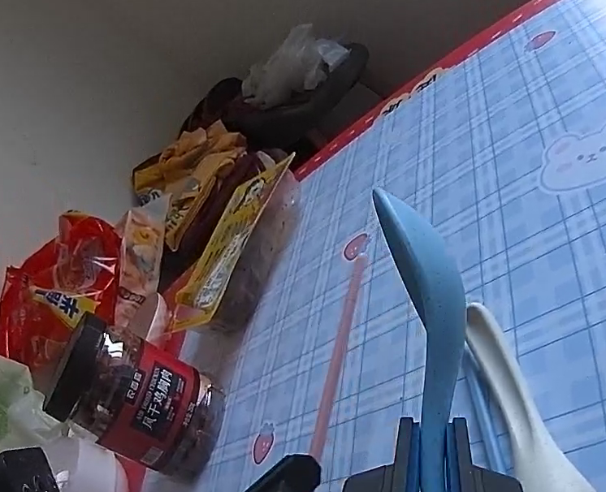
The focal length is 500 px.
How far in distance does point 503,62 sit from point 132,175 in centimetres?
91.6

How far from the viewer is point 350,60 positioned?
1006 millimetres

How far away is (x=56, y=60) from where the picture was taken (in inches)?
42.69

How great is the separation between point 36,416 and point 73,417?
0.34m

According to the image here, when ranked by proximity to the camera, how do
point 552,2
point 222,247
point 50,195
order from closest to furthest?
point 552,2 < point 222,247 < point 50,195

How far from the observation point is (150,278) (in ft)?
2.87

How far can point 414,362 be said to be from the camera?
0.816ft

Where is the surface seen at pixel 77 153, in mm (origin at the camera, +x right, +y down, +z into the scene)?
(-514, -213, 1030)

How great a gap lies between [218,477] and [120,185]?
862 millimetres

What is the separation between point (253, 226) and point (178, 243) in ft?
1.46

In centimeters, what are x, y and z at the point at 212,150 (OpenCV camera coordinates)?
(-19.1, -19.6, 101.1)

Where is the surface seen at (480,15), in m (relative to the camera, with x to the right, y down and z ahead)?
(0.384, -0.557, 1.041)

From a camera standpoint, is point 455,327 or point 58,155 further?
point 58,155

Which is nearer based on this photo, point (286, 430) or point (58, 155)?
point (286, 430)

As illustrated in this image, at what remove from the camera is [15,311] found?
73.9 cm

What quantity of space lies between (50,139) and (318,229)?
0.83 metres

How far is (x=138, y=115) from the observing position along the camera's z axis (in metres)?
1.19

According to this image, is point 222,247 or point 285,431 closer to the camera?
point 285,431

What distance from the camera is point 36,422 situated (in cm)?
60.0

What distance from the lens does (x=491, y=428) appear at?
17.8cm

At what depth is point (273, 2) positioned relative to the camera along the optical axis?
1.15 m

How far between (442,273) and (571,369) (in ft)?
0.30

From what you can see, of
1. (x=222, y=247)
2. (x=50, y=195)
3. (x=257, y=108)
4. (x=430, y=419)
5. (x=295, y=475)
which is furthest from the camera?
(x=257, y=108)
